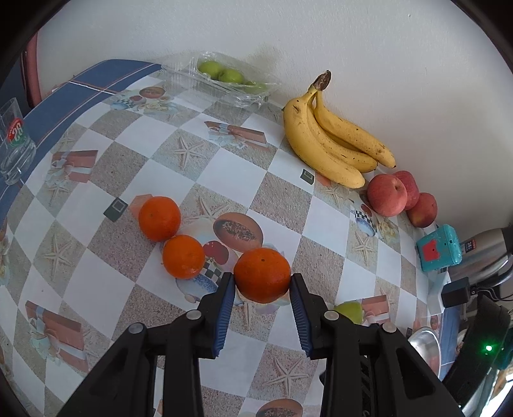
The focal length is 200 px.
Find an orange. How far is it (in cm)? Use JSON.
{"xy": [262, 275], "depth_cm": 10.9}
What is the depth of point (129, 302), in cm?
13.4
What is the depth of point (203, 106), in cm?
26.2
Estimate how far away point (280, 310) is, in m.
0.177
